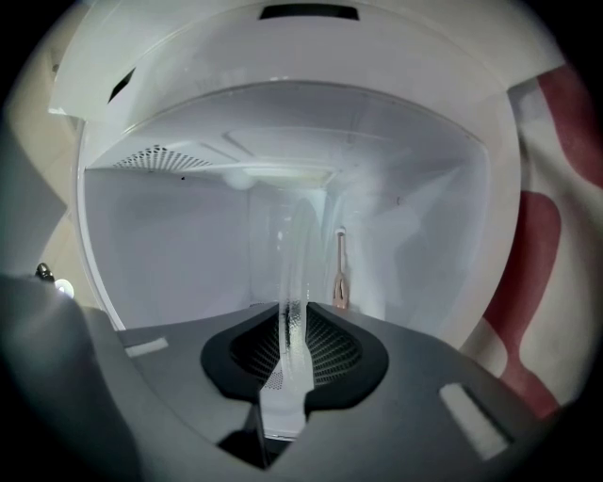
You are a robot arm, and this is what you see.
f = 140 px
The estimated depth of the spot at x=237, y=318 from the camera is 7.5 centimeters.
The spot at x=339, y=337 sits 6.8 centimeters from the camera.
The z-distance from the camera to the spot at x=260, y=314 is 8.4 centimeters.
The spot at x=236, y=325 has a depth from the camera of 6.7 centimeters.
The depth of the spot at x=350, y=335 is 6.2 centimeters.
From the viewpoint of this photo, the spot at x=352, y=329 is 6.6 centimeters away.
